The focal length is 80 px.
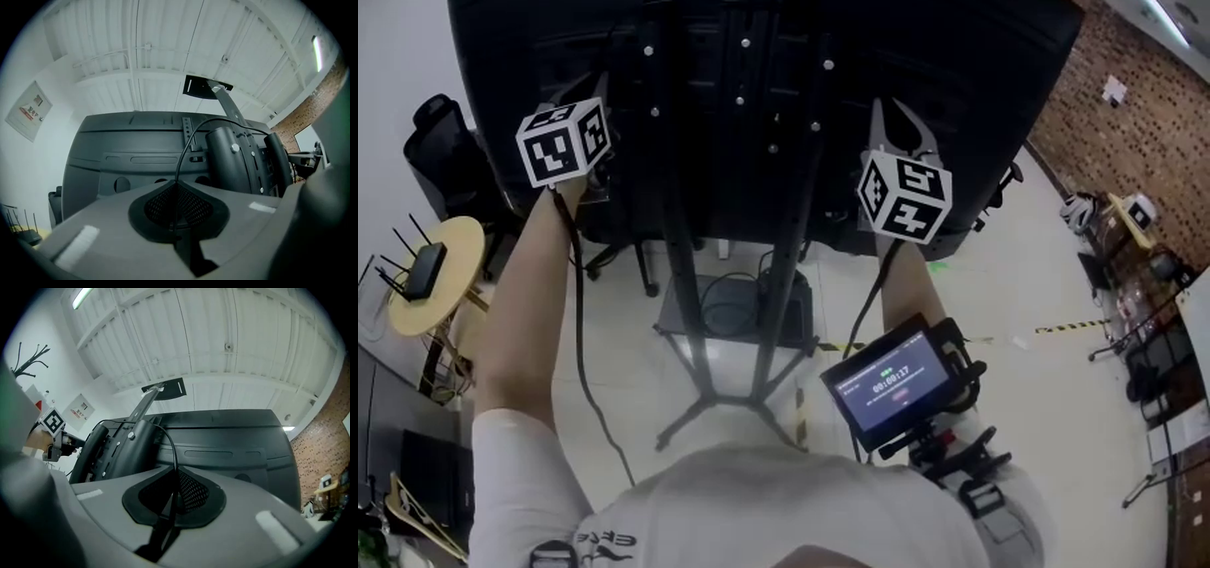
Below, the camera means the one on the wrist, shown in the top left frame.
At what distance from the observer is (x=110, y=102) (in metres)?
1.450

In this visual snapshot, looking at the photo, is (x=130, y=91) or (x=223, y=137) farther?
(x=130, y=91)

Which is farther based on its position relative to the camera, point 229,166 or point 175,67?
point 175,67

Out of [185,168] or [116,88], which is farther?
[116,88]

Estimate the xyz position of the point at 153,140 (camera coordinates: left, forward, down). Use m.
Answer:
(0.066, 0.245, 0.002)

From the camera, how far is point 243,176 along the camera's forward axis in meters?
0.090

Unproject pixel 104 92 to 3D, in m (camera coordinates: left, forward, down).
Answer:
(1.407, 1.216, -0.956)

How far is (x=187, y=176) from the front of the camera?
138mm

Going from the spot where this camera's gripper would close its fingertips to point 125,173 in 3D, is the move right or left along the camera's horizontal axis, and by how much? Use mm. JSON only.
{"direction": "left", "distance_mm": 91}

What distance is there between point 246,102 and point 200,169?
8.249 feet

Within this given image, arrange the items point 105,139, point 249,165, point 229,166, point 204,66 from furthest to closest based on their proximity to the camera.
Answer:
point 204,66
point 105,139
point 249,165
point 229,166

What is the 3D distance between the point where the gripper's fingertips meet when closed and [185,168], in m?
0.030

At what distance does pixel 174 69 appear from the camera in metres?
1.076

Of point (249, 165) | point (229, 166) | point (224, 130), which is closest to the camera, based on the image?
point (229, 166)

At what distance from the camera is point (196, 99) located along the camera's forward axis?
1651mm

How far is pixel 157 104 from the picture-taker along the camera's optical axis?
171.0 cm

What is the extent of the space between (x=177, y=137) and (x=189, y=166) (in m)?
0.131

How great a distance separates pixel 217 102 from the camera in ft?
5.541

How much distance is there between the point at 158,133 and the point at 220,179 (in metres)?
0.211

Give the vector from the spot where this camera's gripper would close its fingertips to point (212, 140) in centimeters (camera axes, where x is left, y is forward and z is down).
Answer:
(-5.5, 2.1, -5.3)

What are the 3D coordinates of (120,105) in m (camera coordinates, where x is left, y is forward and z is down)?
(1.232, 1.592, -0.783)

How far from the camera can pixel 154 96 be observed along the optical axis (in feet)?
4.979

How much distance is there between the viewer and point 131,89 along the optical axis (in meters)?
1.304

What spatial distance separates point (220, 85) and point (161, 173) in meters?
0.373

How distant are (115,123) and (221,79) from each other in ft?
5.893

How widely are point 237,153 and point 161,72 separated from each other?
139.2 centimetres
